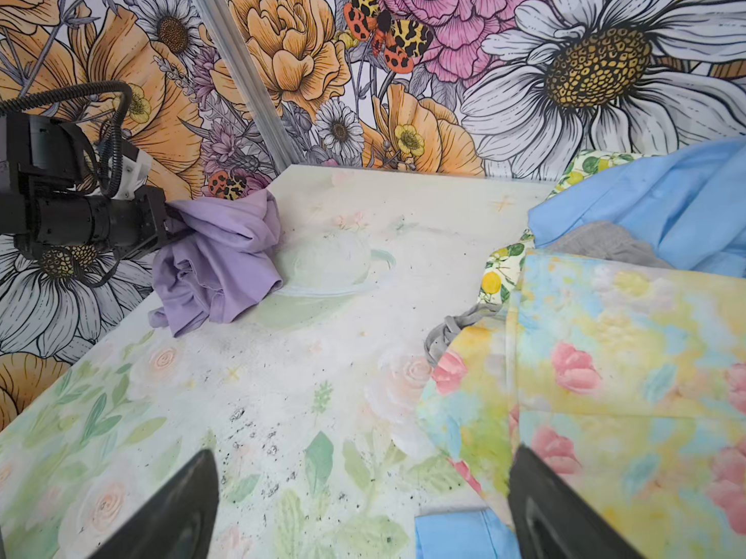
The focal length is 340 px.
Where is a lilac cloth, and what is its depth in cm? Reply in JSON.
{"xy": [214, 273], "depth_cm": 52.6}
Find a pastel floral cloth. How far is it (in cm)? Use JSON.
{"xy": [676, 386], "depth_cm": 21.0}
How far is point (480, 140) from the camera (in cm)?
54.0
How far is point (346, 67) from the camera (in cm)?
59.7
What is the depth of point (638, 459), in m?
0.21
